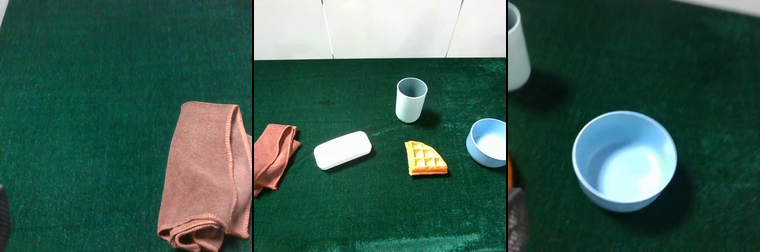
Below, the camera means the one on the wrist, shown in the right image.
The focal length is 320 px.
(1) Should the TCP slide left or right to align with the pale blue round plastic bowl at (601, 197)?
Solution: Confirmed: left.
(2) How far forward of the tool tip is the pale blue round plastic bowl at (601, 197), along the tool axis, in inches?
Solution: 6.7 inches.
